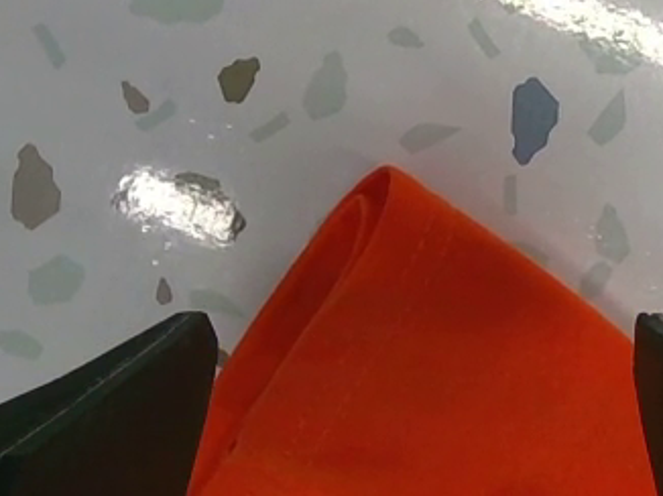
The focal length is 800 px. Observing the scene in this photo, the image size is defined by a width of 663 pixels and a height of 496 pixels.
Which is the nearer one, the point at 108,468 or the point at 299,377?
the point at 108,468

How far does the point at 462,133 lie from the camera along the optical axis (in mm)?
198

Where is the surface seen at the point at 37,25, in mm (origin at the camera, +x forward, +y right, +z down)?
(198, -69, -53)

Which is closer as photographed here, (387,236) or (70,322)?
(387,236)

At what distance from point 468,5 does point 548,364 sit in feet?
0.30

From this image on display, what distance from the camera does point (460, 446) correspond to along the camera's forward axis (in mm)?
204

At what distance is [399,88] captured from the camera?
7.71 inches

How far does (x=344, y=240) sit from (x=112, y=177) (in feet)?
0.20

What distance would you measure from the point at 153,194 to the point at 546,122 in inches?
3.95

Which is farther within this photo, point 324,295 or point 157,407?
point 324,295

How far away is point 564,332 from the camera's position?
0.19 metres

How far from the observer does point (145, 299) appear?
0.706 feet

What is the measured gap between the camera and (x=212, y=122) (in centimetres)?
20.1

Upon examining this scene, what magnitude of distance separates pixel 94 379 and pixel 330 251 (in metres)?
0.09

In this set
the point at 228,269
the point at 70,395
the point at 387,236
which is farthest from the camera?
the point at 228,269

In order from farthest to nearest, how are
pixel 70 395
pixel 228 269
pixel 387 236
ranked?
pixel 228 269 → pixel 387 236 → pixel 70 395

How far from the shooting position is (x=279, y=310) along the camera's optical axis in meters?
0.20

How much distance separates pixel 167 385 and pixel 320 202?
84 millimetres

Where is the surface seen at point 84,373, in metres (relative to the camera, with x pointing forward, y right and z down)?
(0.118, -0.034, 0.017)

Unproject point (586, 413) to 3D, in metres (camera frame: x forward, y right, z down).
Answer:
(0.197, 0.065, 0.042)

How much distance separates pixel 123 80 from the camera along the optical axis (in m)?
0.20

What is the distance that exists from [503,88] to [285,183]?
0.06 meters

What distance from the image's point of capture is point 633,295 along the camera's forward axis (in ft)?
0.68
